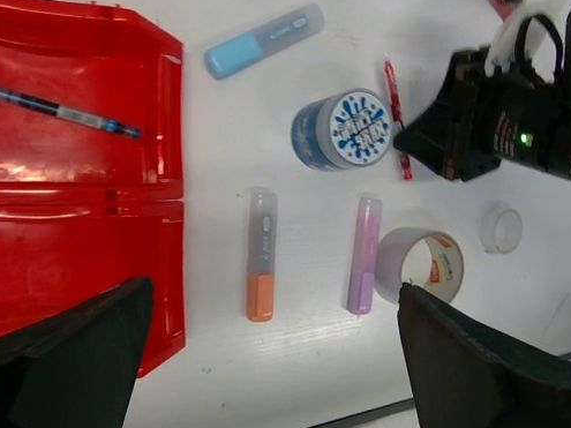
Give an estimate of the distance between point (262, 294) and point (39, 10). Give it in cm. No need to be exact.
About 26 centimetres, straight-line.
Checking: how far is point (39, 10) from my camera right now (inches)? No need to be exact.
Estimated at 11 inches.
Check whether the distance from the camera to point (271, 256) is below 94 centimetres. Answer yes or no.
yes
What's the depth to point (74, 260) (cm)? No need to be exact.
About 35 centimetres.
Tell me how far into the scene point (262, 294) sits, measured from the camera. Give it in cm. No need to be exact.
Close to 40 centimetres.
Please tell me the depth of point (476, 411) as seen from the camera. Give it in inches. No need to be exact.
3 inches from the camera.
